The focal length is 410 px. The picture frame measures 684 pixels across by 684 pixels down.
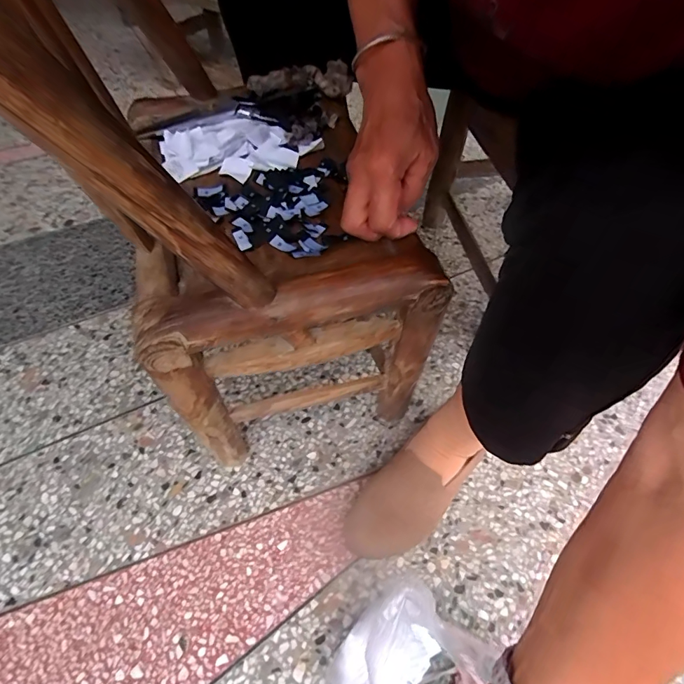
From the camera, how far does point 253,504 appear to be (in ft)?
1.737

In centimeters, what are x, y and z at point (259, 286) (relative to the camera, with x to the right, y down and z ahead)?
(-5.9, -4.0, 29.8)

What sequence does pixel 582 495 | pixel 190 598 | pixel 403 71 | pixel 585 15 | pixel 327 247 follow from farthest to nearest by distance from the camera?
pixel 582 495 > pixel 190 598 > pixel 327 247 > pixel 403 71 > pixel 585 15

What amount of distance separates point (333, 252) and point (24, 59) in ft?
0.818

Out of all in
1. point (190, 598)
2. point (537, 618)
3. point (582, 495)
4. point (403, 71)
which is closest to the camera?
point (537, 618)

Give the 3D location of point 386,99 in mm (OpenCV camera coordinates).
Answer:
(35, -193, 330)

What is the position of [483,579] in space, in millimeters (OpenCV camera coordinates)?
(168, 281, 492)

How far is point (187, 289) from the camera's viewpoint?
13.44 inches

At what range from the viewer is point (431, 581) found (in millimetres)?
487

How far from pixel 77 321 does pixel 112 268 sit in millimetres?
129

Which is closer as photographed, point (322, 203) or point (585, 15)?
point (585, 15)

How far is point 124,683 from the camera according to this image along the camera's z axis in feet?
1.383

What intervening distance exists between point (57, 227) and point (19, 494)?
21.43 inches

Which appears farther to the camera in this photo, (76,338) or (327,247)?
(76,338)

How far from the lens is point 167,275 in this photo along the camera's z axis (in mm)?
339

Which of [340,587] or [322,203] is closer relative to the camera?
[322,203]

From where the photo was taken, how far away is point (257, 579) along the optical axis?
482 mm

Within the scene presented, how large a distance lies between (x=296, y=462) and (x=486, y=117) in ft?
1.812

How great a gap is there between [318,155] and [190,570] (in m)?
0.499

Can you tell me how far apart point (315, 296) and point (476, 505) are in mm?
384

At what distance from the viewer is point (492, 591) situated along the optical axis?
48.4 cm

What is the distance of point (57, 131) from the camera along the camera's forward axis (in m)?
0.173

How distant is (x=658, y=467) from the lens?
0.217 meters
